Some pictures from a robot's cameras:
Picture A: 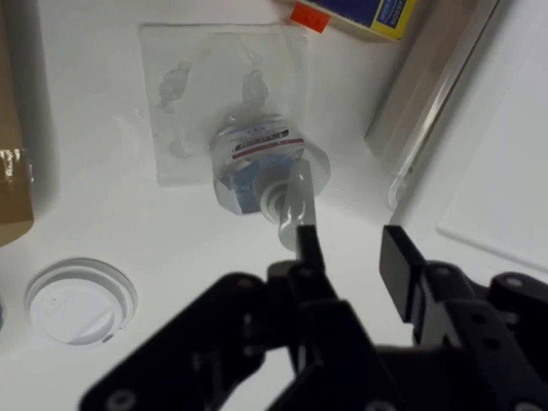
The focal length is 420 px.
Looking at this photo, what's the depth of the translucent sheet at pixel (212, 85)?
32.8 cm.
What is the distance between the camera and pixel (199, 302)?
11.0 cm.
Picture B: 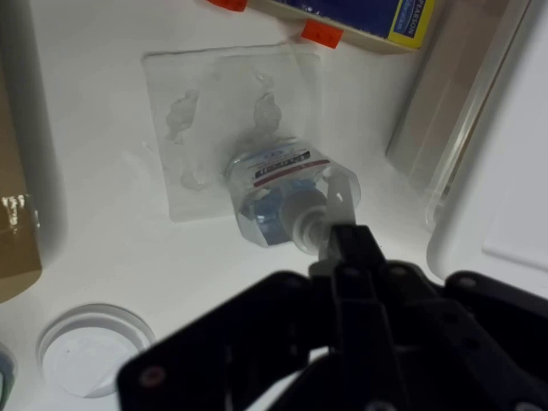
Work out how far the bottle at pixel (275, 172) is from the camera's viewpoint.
24.5 cm.
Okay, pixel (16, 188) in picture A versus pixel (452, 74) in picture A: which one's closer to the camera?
Pixel (452, 74) in picture A.
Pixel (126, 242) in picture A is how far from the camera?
36.9 cm.
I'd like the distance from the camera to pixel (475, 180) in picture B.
23.0 cm.
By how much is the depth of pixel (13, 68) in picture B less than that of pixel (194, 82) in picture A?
4.8 cm.
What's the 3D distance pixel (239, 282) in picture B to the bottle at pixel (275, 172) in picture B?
14.8 cm.
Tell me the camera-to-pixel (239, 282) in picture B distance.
36.2 cm.
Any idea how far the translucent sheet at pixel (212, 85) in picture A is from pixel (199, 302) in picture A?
25.0 cm.
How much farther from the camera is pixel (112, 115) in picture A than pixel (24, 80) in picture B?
4.4 cm.
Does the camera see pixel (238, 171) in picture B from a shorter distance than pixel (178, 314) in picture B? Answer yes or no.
Yes.
